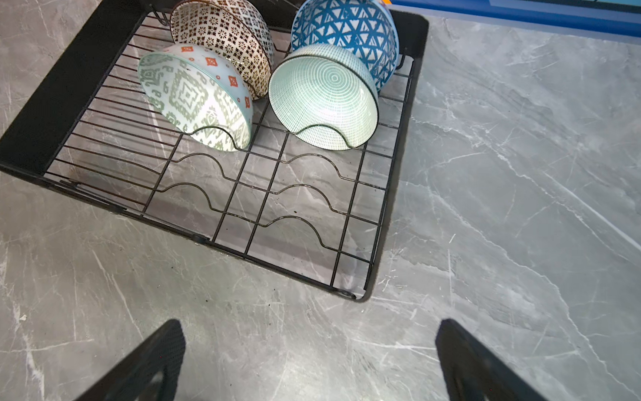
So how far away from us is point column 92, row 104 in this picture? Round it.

Around 13 inches.

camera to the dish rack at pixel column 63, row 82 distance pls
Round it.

Around 11 inches.

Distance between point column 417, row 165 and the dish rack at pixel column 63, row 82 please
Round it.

Around 17 inches.

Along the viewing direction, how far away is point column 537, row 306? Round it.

Around 10 inches.

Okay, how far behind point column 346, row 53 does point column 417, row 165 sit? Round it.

Around 3 inches.

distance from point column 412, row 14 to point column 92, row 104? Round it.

Around 17 inches.

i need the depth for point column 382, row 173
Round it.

Around 11 inches.

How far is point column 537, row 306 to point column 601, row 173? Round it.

Around 6 inches.

